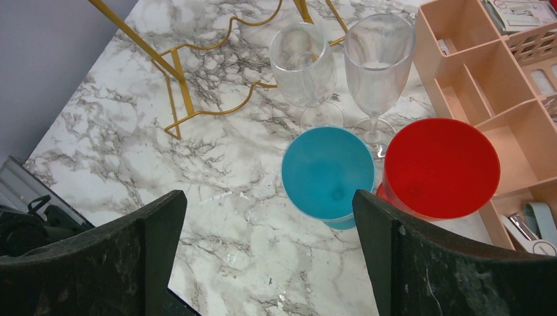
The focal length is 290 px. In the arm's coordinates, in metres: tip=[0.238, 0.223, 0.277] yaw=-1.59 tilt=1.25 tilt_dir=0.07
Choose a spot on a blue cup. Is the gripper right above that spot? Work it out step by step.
Blue cup: at (328, 160)
Where the gripper would land: (328, 240)
Error right in the image: about 0.017 m
Error up in the image: about 0.074 m
Image right, in the arm's axes = (cos(yaw), sin(yaw)) = (cos(-1.59), sin(-1.59)) = (-0.019, -1.000)
Image up, in the arm's axes = (-sin(yaw), cos(yaw)) = (1.000, -0.019)
Move = error right * image right + error up * image up = 0.017 * (-0.019, -1.000) + 0.074 * (1.000, -0.019) = (0.074, -0.018) m
Target = tip + move = (0.238, 0.223) + (0.074, -0.018) = (0.312, 0.205) m
Distance to move = sqrt(0.074^2 + (-0.018)^2) = 0.076 m
Lined up (within 0.02 m)? 0.076 >= 0.02, so no
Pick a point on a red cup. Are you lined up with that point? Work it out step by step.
Red cup: at (441, 172)
Where the gripper would land: (328, 240)
Error right in the image: about 0.114 m
Error up in the image: about 0.038 m
Image right, in the arm's axes = (cos(yaw), sin(yaw)) = (cos(-1.59), sin(-1.59)) = (-0.019, -1.000)
Image up, in the arm's axes = (-sin(yaw), cos(yaw)) = (1.000, -0.019)
Move = error right * image right + error up * image up = 0.114 * (-0.019, -1.000) + 0.038 * (1.000, -0.019) = (0.036, -0.115) m
Target = tip + move = (0.238, 0.223) + (0.036, -0.115) = (0.274, 0.108) m
Distance to move = sqrt(0.036^2 + (-0.115)^2) = 0.121 m
Lined up (within 0.02 m)? 0.121 >= 0.02, so no
